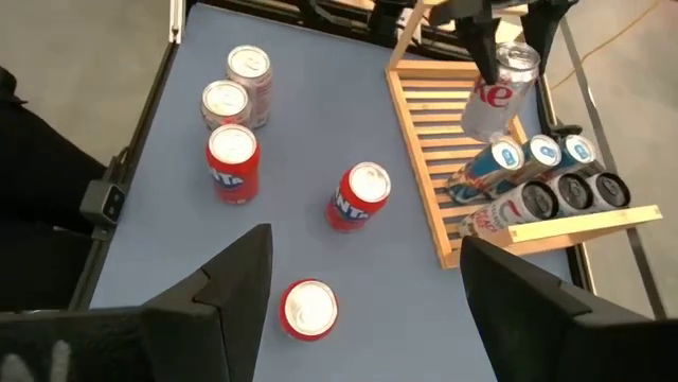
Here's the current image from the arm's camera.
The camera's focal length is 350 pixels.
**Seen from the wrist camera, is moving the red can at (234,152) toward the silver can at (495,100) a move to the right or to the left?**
Right.

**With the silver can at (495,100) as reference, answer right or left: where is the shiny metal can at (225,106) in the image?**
Left.

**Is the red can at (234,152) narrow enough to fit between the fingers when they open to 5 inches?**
Yes.

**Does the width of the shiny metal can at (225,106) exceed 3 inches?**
No.

